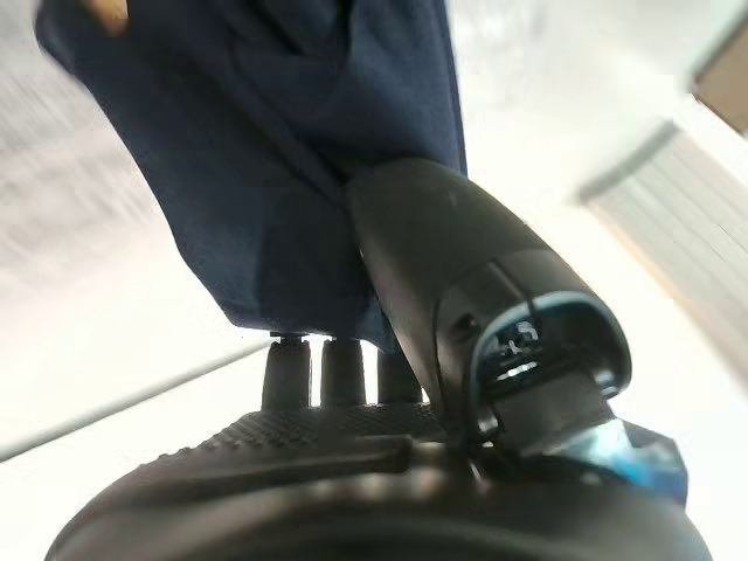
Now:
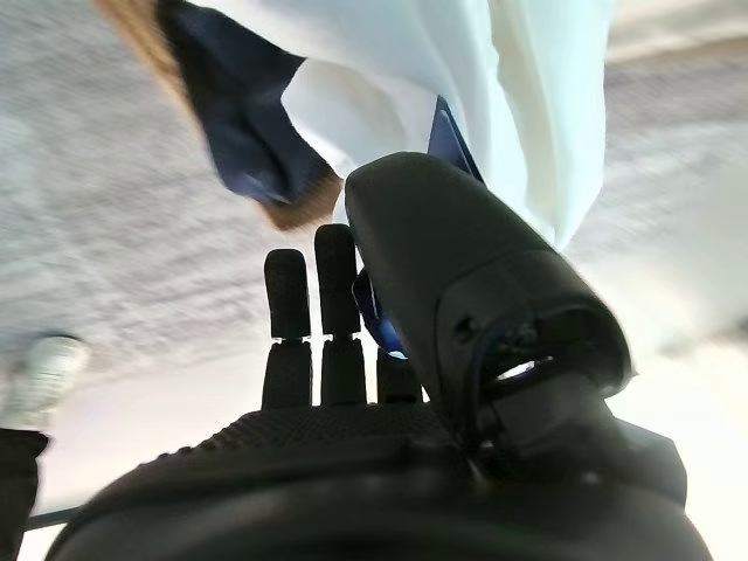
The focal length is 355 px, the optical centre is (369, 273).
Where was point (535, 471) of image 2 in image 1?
on the gripper
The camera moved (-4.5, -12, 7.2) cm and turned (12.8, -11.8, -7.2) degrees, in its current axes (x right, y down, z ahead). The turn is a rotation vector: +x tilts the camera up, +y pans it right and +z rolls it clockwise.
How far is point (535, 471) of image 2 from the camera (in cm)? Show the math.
In image 1: it moves with the camera, so can't triangulate
Estimated depth ≈ 4.5 cm
